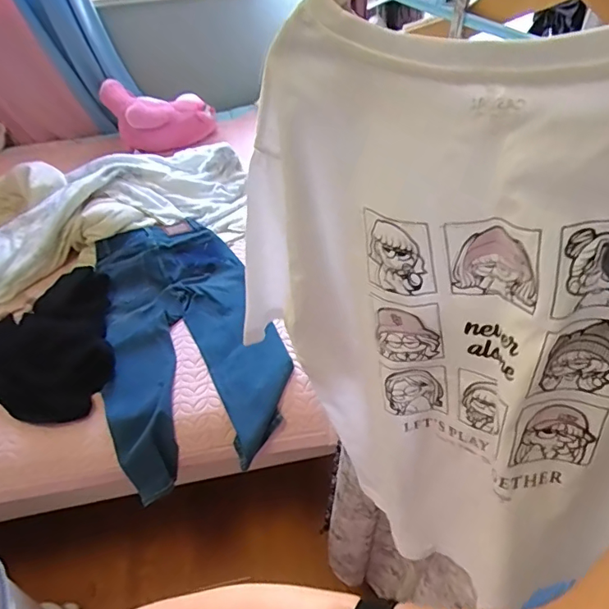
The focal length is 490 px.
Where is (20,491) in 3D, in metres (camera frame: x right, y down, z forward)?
(-0.591, 0.388, 1.008)

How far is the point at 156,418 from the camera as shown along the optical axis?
105.1 centimetres

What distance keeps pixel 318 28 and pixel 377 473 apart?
0.462 meters

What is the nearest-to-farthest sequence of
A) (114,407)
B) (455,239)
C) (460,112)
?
1. (460,112)
2. (455,239)
3. (114,407)

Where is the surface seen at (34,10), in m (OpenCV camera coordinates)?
(-0.749, -0.815, 1.343)

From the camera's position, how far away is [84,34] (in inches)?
58.11

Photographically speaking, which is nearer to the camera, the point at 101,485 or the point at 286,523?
the point at 101,485

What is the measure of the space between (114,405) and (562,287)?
98.5 centimetres

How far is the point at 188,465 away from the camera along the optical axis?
106.6cm

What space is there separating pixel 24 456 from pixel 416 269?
1.033 m

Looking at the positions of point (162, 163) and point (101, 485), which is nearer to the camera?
point (101, 485)

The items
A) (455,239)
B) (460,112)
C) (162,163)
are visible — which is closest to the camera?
(460,112)

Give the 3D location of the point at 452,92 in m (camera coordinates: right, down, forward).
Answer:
(0.077, -0.110, 0.251)

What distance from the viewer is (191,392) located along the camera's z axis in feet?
3.583

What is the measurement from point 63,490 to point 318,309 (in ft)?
2.908

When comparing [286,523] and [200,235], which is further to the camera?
[200,235]

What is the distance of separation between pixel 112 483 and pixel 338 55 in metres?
1.063

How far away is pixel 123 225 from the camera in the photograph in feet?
4.630

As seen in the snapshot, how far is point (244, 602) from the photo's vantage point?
0.920ft

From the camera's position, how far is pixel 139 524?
114.9cm

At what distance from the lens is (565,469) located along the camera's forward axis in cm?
37.2

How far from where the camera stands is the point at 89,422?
1060 millimetres

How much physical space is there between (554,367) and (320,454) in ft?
3.062
